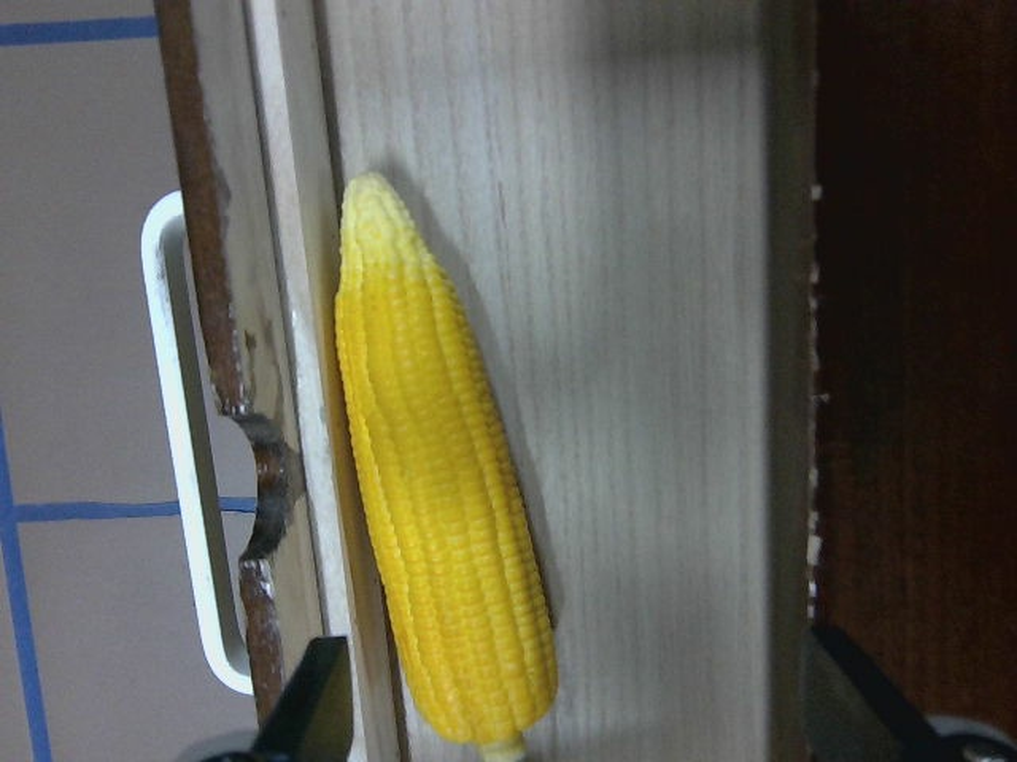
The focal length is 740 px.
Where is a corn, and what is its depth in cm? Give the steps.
Pixel: (437, 542)
Endpoints: (359, 486), (509, 451)
Span in pixels = sqrt((509 - 359)^2 + (486 - 451)^2) = 154 px
True span: about 3.6 cm
Depth = focal length * true span / span in pixels = 740 * 3.6 / 154 = 17.3 cm
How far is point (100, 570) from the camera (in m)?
0.394
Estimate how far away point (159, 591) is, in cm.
39.6
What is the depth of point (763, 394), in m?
0.179
